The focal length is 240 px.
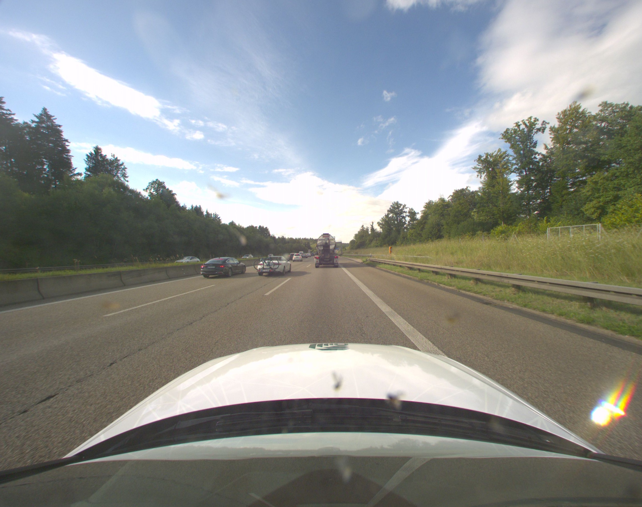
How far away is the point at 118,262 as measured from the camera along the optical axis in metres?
37.5

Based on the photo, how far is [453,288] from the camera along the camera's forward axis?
9.52m

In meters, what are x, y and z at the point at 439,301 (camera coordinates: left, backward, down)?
(-3.43, -7.24, 1.46)

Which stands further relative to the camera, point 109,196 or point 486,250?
point 109,196

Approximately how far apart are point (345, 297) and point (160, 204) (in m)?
53.3

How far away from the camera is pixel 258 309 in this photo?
6599mm

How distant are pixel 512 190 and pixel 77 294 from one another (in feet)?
252

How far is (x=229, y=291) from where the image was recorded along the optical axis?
9.83 m

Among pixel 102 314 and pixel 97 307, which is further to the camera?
pixel 97 307

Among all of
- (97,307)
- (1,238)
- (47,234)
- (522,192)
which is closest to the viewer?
(97,307)

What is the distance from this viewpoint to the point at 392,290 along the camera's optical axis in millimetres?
9446

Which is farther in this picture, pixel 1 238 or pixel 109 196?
pixel 109 196

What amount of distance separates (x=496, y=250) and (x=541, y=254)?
4337mm

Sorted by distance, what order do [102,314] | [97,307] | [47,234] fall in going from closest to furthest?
1. [102,314]
2. [97,307]
3. [47,234]

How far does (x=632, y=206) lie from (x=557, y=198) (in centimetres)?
4159

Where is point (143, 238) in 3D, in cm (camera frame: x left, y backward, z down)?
(3098, -4081, -235)

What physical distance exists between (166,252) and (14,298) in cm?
4631

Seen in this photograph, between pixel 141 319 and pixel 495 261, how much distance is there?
51.5 feet

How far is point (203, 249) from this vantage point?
63.2 m

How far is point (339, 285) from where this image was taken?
1109 cm

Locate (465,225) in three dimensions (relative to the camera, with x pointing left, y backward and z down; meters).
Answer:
(-32.55, -55.74, -6.11)

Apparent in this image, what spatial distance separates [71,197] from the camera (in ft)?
104

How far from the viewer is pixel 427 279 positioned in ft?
40.0
